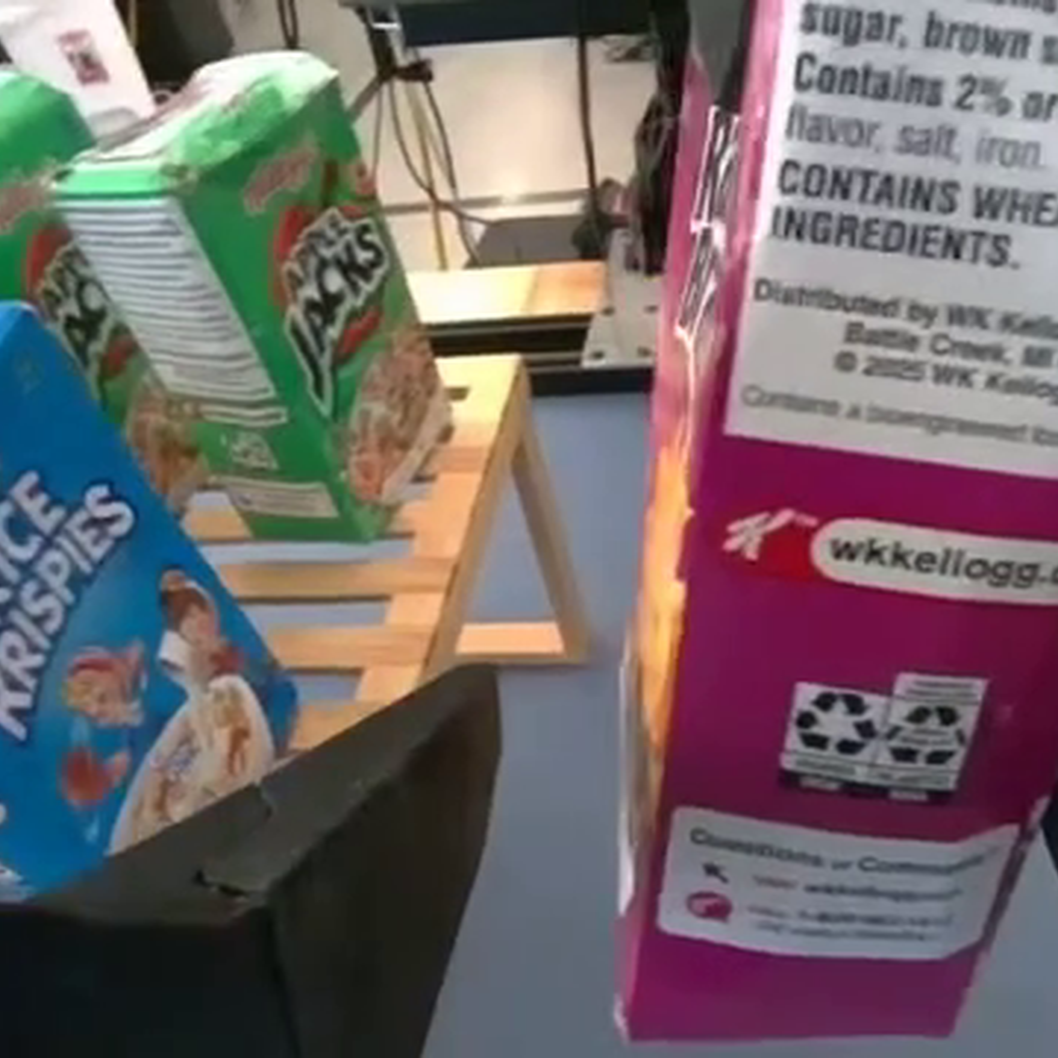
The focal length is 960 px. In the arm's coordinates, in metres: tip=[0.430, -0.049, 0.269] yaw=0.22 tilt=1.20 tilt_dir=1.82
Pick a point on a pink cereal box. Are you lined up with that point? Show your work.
Pink cereal box: at (971, 180)
Going straight down, the gripper lands at: (763, 704)
Gap right in the image ≈ 0.016 m
Gap up in the image ≈ -0.005 m (measured parallel to the ground, though from here the point appears above the landing spot)
Image right, in the arm's axes = (cos(yaw), sin(yaw)) = (cos(0.22), sin(0.22)) = (0.976, 0.218)
Image up, in the arm's axes = (-sin(yaw), cos(yaw)) = (-0.218, 0.976)
Move = gap right × image right + gap up × image up = 0.016 × (0.976, 0.218) + (-0.005) × (-0.218, 0.976) = (0.017, -0.001) m
New position = tip + move = (0.430, -0.049) + (0.017, -0.001) = (0.447, -0.050) m
Distance to move = √(0.017² + (-0.001)²) = 0.017 m
Lined up (within 0.02 m)? 0.017 < 0.02, so yes
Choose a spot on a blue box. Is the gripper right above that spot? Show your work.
Blue box: at (10, 692)
Going straight down, the gripper lands at: (763, 704)
Gap right in the image ≈ -0.125 m
Gap up in the image ≈ 0.032 m
Image right, in the arm's axes = (cos(yaw), sin(yaw)) = (cos(0.22), sin(0.22)) = (0.976, 0.218)
Image up, in the arm's axes = (-sin(yaw), cos(yaw)) = (-0.218, 0.976)
Move = gap right × image right + gap up × image up = -0.125 × (0.976, 0.218) + 0.032 × (-0.218, 0.976) = (-0.129, 0.004) m
New position = tip + move = (0.430, -0.049) + (-0.129, 0.004) = (0.301, -0.045) m
Distance to move = √((-0.129)² + 0.004²) = 0.129 m
Lined up (within 0.02 m)? 0.129 ≥ 0.02, so no
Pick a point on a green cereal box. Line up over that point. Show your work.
Green cereal box: at (218, 204)
Going straight down, the gripper lands at: (763, 704)
Gap right in the image ≈ -0.117 m
Gap up in the image ≈ 0.148 m
Image right, in the arm's axes = (cos(yaw), sin(yaw)) = (cos(0.22), sin(0.22)) = (0.976, 0.218)
Image up, in the arm's axes = (-sin(yaw), cos(yaw)) = (-0.218, 0.976)
Move = gap right × image right + gap up × image up = -0.117 × (0.976, 0.218) + 0.148 × (-0.218, 0.976) = (-0.146, 0.119) m
New position = tip + move = (0.430, -0.049) + (-0.146, 0.119) = (0.284, 0.070) m
Distance to move = √((-0.146)² + 0.119²) = 0.188 m
Lined up already (within 0.02 m)? 0.188 ≥ 0.02, so no
